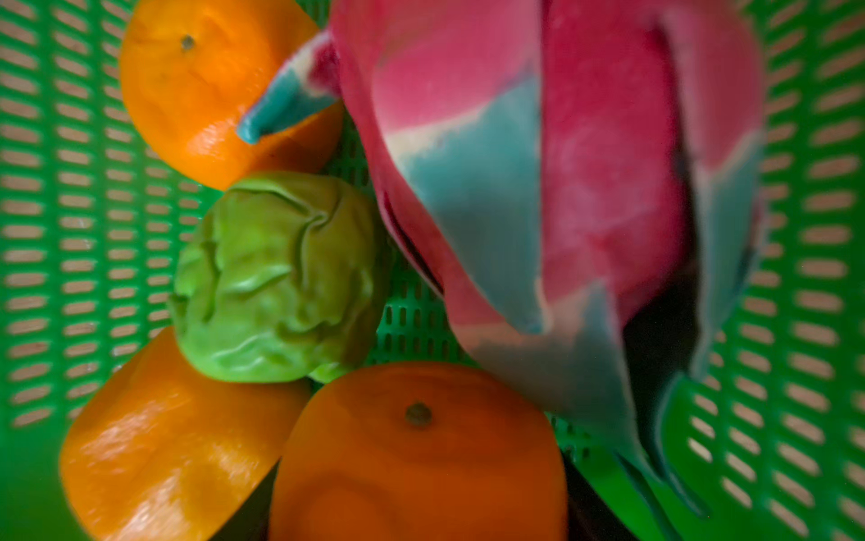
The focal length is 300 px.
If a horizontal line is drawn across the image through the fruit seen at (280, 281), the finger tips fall below it.
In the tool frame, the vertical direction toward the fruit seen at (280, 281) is up.
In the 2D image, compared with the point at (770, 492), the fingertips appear higher.
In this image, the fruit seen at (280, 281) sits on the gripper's left.
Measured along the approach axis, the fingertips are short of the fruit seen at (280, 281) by 0.007 m.
